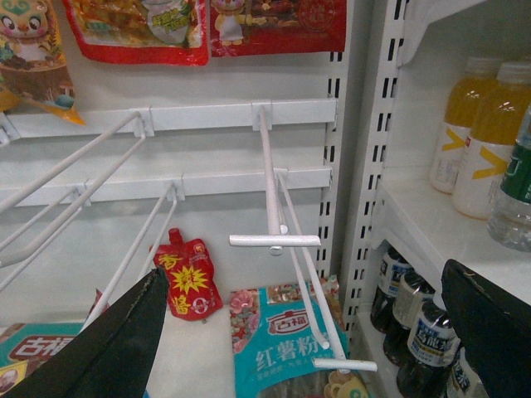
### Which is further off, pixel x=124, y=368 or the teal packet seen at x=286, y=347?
the teal packet seen at x=286, y=347

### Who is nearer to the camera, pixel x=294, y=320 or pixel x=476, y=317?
pixel x=476, y=317

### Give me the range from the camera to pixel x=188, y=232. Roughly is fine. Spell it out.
five hundred forty-four millimetres

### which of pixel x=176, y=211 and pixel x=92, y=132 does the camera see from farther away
pixel x=176, y=211

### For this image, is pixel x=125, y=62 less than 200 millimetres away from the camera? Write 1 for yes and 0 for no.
0

